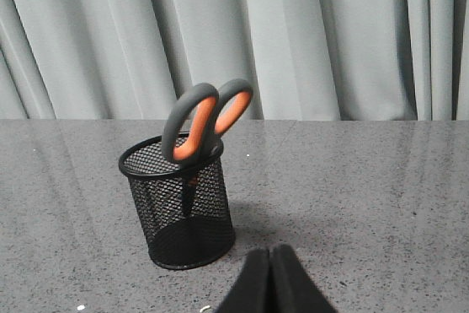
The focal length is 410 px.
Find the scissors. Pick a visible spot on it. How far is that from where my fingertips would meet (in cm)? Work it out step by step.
Where the fingertips would meet: pixel (275, 278), depth ≈ 11.7 cm
Scissors: pixel (208, 127), depth ≈ 29.5 cm
Forward = object depth - fingertip depth = 29.5 - 11.7 = 17.8 cm
Right of the fingertips ≈ -4.7 cm
Down from the fingertips ≈ -5.9 cm
Straight-line distance = sqrt(forward^2 + right^2 + down^2) = sqrt(17.8^2 + (-4.7)^2 + (-5.9)^2) = 19.3 cm
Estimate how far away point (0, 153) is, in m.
0.68
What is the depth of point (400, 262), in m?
0.34
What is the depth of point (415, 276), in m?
0.33
